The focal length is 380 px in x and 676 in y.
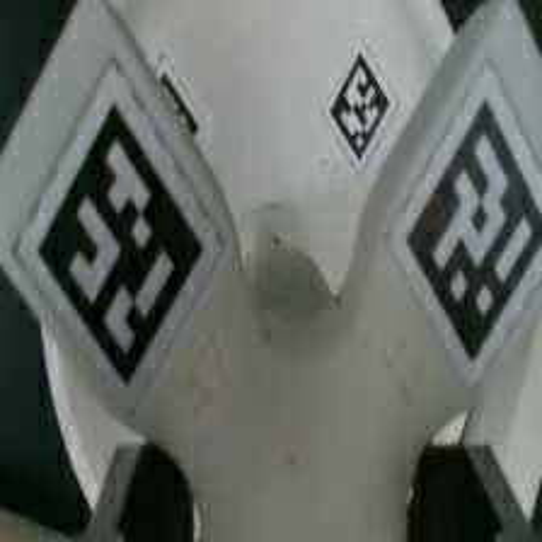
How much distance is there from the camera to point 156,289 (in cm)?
6.4

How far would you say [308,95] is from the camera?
0.18 metres

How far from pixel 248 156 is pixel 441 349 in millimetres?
125

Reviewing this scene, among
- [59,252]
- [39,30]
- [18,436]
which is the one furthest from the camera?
[18,436]

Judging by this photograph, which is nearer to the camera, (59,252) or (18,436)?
(59,252)

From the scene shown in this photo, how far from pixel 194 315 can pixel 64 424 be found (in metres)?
0.14

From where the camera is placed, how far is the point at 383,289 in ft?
0.22

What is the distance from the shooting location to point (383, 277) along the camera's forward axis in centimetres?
6.6

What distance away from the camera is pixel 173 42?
17.2 centimetres

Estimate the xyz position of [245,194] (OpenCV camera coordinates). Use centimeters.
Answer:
(-1.4, -1.9, 18.3)

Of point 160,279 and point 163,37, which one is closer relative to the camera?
point 160,279

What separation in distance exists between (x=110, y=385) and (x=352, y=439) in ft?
0.14

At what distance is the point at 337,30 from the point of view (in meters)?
0.18

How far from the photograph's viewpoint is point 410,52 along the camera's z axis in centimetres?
17.9

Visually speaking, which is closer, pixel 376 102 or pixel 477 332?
pixel 477 332

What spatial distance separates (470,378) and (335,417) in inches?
0.98

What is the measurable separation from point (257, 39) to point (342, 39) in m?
0.04

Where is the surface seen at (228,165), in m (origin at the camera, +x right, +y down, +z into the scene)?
(-0.022, -0.027, 0.181)

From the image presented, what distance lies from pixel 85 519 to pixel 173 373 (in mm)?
165

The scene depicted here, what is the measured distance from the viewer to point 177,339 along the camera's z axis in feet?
0.22

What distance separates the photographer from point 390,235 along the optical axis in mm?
65

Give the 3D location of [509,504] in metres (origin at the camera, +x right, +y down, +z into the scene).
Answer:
(0.044, 0.025, 0.072)

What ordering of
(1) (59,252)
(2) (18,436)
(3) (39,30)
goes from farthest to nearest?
(2) (18,436) → (3) (39,30) → (1) (59,252)
